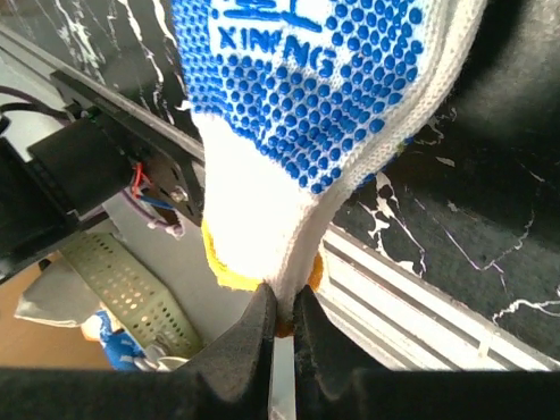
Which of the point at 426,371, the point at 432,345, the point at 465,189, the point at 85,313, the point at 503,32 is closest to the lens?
the point at 426,371

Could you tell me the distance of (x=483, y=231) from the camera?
0.455 ft

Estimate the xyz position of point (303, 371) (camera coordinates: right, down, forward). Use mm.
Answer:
(4, 28, 76)

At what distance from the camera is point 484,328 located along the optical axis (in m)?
0.168

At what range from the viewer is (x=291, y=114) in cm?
12.0

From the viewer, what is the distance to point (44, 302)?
0.698 metres

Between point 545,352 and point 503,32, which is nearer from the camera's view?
point 503,32

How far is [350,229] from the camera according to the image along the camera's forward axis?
0.198 meters

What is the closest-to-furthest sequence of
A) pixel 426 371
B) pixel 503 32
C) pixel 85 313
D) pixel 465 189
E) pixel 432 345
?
pixel 426 371
pixel 503 32
pixel 465 189
pixel 432 345
pixel 85 313

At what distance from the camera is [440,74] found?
3.89 inches

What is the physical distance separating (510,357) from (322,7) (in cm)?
14.3

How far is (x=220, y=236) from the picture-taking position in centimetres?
14.8

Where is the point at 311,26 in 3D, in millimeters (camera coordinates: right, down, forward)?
(8, -45, 112)

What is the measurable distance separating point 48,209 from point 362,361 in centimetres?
28.9

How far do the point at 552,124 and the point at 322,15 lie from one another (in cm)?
6.0

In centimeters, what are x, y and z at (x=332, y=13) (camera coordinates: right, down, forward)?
(1.2, -4.7, 10.7)

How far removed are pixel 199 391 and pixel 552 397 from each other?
2.6cm

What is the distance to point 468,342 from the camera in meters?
0.181

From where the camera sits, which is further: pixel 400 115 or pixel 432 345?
pixel 432 345

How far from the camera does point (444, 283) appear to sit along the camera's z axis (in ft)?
0.556

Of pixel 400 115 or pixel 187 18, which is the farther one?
pixel 187 18

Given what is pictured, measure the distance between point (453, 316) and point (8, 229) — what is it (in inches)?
10.46

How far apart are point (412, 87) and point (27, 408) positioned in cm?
9.4
